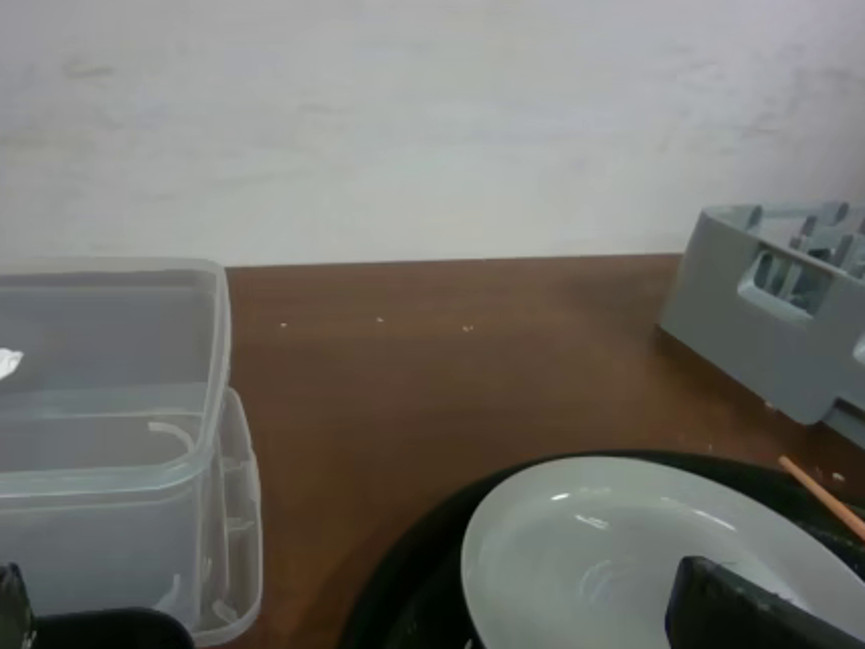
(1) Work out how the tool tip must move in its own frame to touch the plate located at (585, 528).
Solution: 0.120 metres right, 0.155 metres down, 0.199 metres forward
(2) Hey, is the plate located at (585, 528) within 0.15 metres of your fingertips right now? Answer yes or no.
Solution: no
